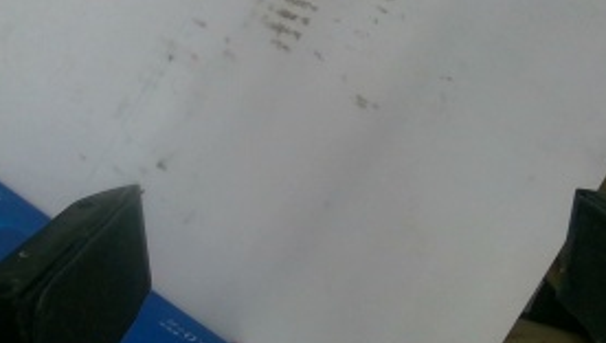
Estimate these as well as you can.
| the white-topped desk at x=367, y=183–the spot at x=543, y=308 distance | 36cm. |
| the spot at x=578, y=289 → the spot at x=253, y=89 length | 27cm. |
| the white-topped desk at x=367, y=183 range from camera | 32cm. |
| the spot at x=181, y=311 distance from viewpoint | 32cm. |
